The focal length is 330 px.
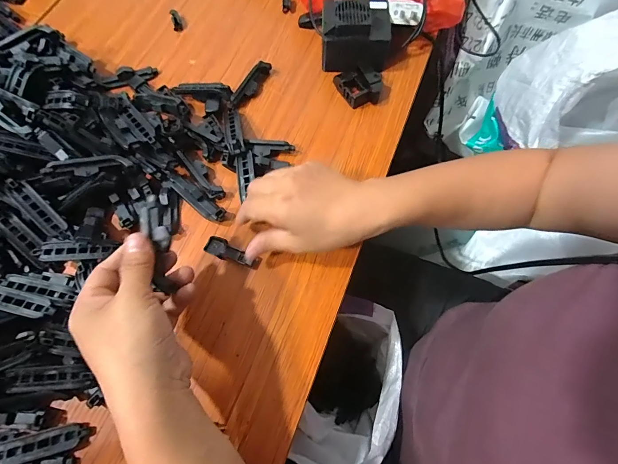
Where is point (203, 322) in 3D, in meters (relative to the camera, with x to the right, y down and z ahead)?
(-0.096, 0.082, 0.300)

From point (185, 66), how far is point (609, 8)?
627mm

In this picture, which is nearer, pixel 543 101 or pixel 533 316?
pixel 533 316

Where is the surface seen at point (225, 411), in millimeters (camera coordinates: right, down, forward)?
(-70, 150, 275)

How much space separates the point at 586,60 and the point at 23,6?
2.323ft

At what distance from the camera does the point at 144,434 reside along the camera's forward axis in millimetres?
178

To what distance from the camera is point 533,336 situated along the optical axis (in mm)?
212

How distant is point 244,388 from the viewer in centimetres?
28.3

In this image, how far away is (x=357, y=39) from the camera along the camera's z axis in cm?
36.7

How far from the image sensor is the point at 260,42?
42.8 centimetres

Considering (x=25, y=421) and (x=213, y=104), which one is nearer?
(x=25, y=421)

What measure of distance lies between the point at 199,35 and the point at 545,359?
50.6cm

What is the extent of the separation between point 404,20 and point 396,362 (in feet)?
1.341

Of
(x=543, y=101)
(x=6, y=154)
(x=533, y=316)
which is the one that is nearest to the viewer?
(x=533, y=316)

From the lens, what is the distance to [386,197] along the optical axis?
25.9 centimetres

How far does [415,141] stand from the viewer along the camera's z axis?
2.282 ft

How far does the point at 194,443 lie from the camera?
0.195 m

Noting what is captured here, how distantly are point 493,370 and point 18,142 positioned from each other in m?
0.448

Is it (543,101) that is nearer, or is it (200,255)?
(200,255)

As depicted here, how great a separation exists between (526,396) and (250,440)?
0.669 feet

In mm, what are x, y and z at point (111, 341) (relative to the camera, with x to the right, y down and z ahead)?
(-116, 64, 193)

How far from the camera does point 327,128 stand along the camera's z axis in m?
0.378

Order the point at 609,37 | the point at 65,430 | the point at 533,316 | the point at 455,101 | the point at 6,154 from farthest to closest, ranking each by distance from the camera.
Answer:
the point at 455,101 → the point at 609,37 → the point at 6,154 → the point at 65,430 → the point at 533,316
